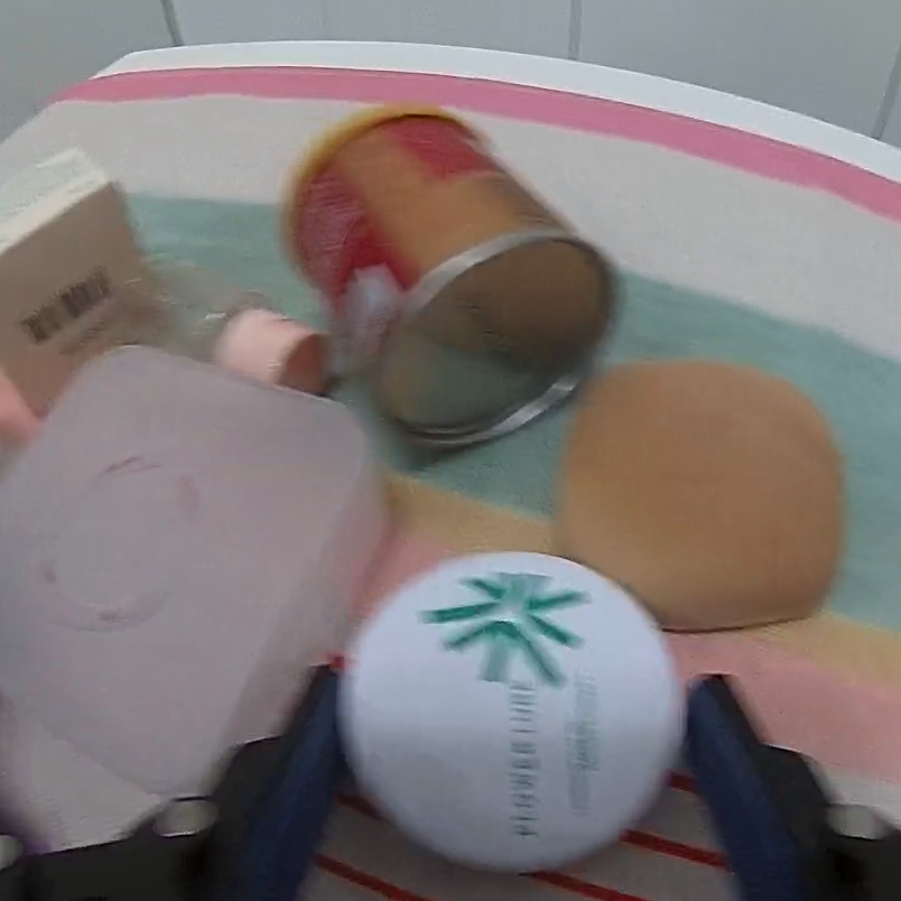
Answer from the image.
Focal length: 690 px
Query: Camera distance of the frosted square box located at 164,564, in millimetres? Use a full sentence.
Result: Along the camera's viewing axis, the frosted square box located at 164,564 is 113 millimetres out.
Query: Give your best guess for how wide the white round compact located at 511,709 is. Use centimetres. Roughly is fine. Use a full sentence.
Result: Measured across, the white round compact located at 511,709 comes to 6 centimetres.
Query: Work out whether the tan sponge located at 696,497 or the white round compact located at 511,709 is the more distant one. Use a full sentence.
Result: Given the tan sponge located at 696,497 and the white round compact located at 511,709, the farther one from the lens is the tan sponge.
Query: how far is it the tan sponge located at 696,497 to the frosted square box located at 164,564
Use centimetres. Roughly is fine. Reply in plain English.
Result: Straight-line distance, the tan sponge located at 696,497 to the frosted square box located at 164,564: 10 centimetres.
